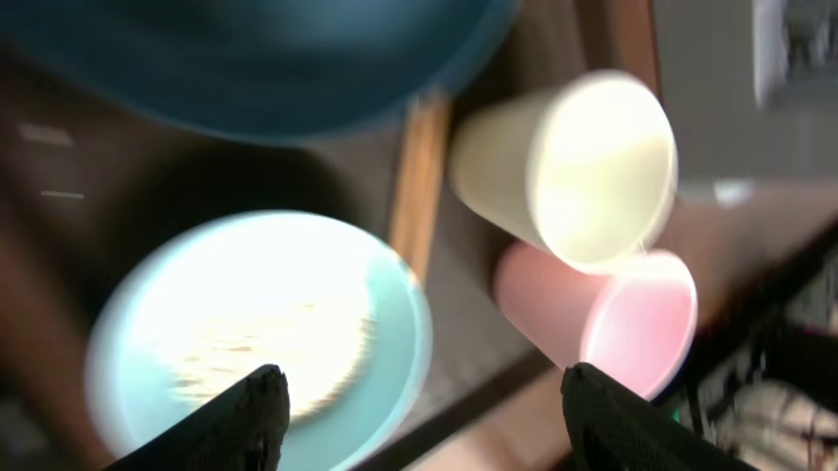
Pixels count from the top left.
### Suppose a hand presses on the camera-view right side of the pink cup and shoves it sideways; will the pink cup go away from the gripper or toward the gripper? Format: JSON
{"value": "toward the gripper"}

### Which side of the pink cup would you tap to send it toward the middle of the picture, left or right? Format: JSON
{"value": "right"}

